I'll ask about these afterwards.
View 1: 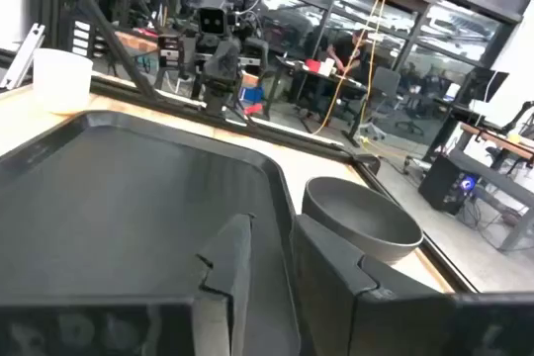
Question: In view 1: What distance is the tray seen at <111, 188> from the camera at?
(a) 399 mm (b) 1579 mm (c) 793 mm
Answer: a

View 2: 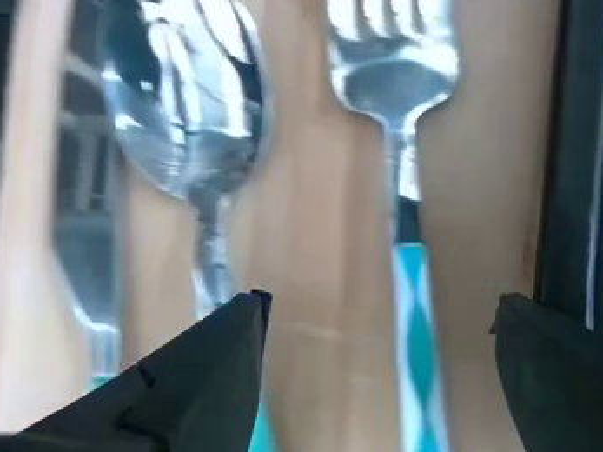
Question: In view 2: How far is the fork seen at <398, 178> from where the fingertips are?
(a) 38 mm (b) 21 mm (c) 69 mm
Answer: a

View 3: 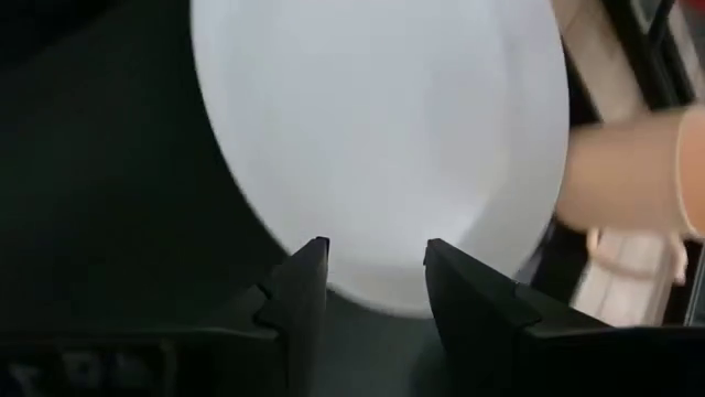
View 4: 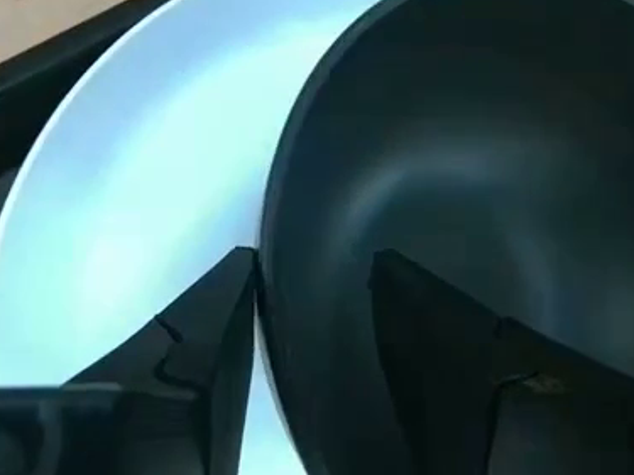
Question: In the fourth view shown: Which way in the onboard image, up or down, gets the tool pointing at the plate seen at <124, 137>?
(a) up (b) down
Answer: a

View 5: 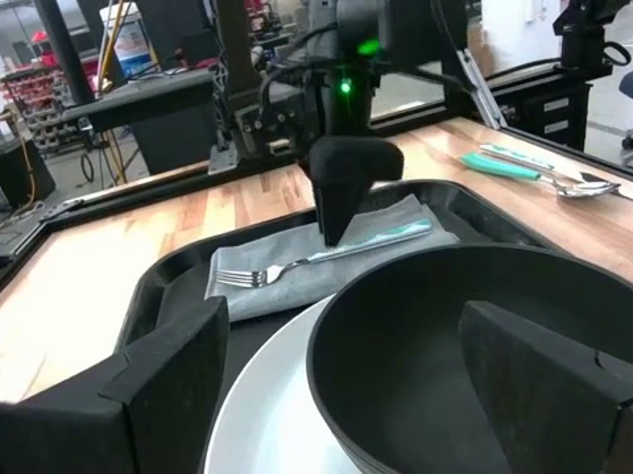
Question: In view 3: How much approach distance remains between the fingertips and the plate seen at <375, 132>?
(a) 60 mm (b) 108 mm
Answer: b

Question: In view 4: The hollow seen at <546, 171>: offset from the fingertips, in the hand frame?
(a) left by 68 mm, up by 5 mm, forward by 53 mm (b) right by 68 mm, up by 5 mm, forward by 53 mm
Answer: b

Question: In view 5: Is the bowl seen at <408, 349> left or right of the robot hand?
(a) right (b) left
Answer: a

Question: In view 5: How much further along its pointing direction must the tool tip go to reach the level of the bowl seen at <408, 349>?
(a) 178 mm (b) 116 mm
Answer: b

